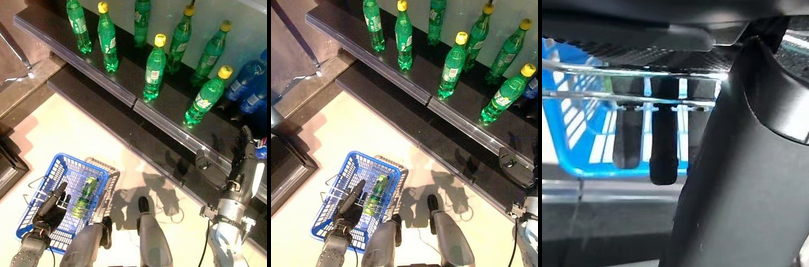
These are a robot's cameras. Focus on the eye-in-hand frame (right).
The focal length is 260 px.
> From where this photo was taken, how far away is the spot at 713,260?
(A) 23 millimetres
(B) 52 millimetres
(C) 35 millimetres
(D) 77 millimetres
D
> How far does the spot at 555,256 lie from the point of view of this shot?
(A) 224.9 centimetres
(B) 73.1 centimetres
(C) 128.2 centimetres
B
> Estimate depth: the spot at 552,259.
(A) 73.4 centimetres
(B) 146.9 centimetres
A
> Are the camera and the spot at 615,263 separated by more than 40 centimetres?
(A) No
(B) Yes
B
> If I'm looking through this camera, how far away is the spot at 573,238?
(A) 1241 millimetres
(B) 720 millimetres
B
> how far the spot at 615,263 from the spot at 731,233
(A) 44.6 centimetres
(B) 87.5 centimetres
B
